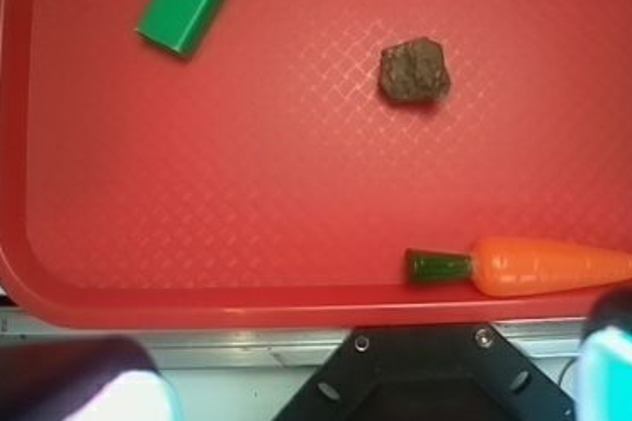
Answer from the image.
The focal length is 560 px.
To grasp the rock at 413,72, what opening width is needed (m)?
0.035 m
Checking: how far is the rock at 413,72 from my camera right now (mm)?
286 mm
